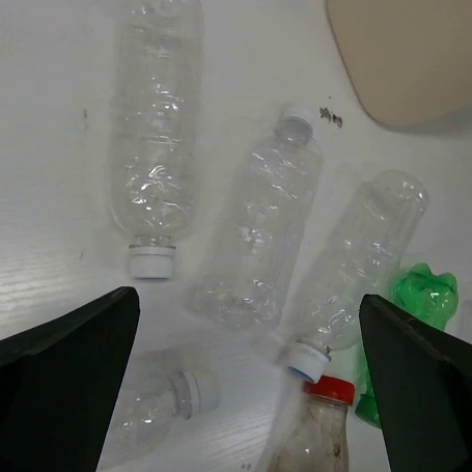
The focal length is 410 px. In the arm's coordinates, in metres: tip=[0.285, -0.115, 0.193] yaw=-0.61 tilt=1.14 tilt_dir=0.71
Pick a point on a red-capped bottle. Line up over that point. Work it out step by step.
Red-capped bottle: pixel (310, 467)
Going straight down, the gripper lands at: (141, 314)
Gap right in the image ≈ 0.131 m
Gap up in the image ≈ -0.116 m
Image right, in the arm's axes = (cos(yaw), sin(yaw)) = (cos(-0.61), sin(-0.61)) = (0.820, -0.573)
Image up, in the arm's axes = (-sin(yaw), cos(yaw)) = (0.573, 0.820)
Move = gap right · image right + gap up · image up = 0.131 · (0.820, -0.573) + (-0.116) · (0.573, 0.820) = (0.041, -0.170) m
Target = tip + move = (0.285, -0.115) + (0.041, -0.170) = (0.326, -0.285) m
Distance to move = √(0.041² + (-0.170)²) = 0.175 m
Lined up to begin with (within 0.02 m)? 0.175 ≥ 0.02, so no
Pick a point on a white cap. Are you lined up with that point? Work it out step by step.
White cap: pixel (306, 360)
Going straight down, the gripper lands at: (141, 314)
Gap right in the image ≈ 0.123 m
Gap up in the image ≈ -0.033 m
Image right, in the arm's axes = (cos(yaw), sin(yaw)) = (cos(-0.61), sin(-0.61)) = (0.820, -0.573)
Image up, in the arm's axes = (-sin(yaw), cos(yaw)) = (0.573, 0.820)
Move = gap right · image right + gap up · image up = 0.123 · (0.820, -0.573) + (-0.033) · (0.573, 0.820) = (0.082, -0.098) m
Target = tip + move = (0.285, -0.115) + (0.082, -0.098) = (0.367, -0.213) m
Distance to move = √(0.082² + (-0.098)²) = 0.128 m
Lined up (within 0.02 m)? 0.128 ≥ 0.02, so no
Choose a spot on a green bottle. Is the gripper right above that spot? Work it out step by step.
Green bottle: pixel (425, 295)
Going straight down, the gripper lands at: (141, 314)
Gap right in the image ≈ 0.256 m
Gap up in the image ≈ 0.024 m
Image right, in the arm's axes = (cos(yaw), sin(yaw)) = (cos(-0.61), sin(-0.61)) = (0.820, -0.573)
Image up, in the arm's axes = (-sin(yaw), cos(yaw)) = (0.573, 0.820)
Move = gap right · image right + gap up · image up = 0.256 · (0.820, -0.573) + 0.024 · (0.573, 0.820) = (0.224, -0.127) m
Target = tip + move = (0.285, -0.115) + (0.224, -0.127) = (0.509, -0.242) m
Distance to move = √(0.224² + (-0.127)²) = 0.257 m
Lined up (within 0.02 m)? 0.257 ≥ 0.02, so no
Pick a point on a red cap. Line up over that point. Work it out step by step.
Red cap: pixel (331, 388)
Going straight down, the gripper lands at: (141, 314)
Gap right in the image ≈ 0.153 m
Gap up in the image ≈ -0.058 m
Image right, in the arm's axes = (cos(yaw), sin(yaw)) = (cos(-0.61), sin(-0.61)) = (0.820, -0.573)
Image up, in the arm's axes = (-sin(yaw), cos(yaw)) = (0.573, 0.820)
Move = gap right · image right + gap up · image up = 0.153 · (0.820, -0.573) + (-0.058) · (0.573, 0.820) = (0.092, -0.135) m
Target = tip + move = (0.285, -0.115) + (0.092, -0.135) = (0.377, -0.250) m
Distance to move = √(0.092² + (-0.135)²) = 0.163 m
Lined up to begin with (within 0.02 m)? 0.163 ≥ 0.02, so no
